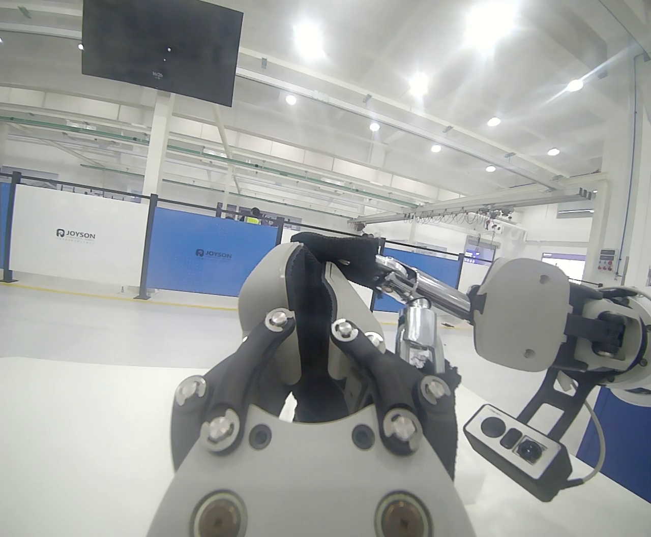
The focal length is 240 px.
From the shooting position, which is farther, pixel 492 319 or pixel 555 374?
pixel 555 374

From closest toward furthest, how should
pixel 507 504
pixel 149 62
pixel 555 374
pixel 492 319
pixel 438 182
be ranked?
pixel 492 319 → pixel 555 374 → pixel 507 504 → pixel 149 62 → pixel 438 182

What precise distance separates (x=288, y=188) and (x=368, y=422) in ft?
20.488

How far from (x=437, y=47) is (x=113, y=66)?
4.048 meters

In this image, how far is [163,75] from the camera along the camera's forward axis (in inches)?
97.76

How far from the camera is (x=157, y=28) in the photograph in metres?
2.228

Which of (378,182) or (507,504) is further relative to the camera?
(378,182)

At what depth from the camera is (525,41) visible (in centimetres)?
284.1

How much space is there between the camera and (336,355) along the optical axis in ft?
0.308

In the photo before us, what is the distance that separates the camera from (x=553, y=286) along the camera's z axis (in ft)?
0.386

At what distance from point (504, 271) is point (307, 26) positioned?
4.429 metres

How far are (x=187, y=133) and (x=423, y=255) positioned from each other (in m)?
4.795

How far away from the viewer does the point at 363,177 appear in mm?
6011

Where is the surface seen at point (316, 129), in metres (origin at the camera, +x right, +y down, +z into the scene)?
(0.011, -2.826, 4.869)

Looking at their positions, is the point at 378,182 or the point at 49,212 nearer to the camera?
the point at 49,212

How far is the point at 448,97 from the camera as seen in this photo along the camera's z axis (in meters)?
3.789

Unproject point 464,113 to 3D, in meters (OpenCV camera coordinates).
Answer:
(2.537, -2.653, 3.974)

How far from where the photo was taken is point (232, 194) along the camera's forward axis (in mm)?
5676

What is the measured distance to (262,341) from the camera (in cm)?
8.7

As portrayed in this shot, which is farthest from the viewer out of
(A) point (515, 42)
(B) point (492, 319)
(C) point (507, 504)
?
(A) point (515, 42)

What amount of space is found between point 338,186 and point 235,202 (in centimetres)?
253.8

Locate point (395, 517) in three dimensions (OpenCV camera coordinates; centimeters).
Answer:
(1.7, 5.3, 4.8)

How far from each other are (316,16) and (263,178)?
3296 mm
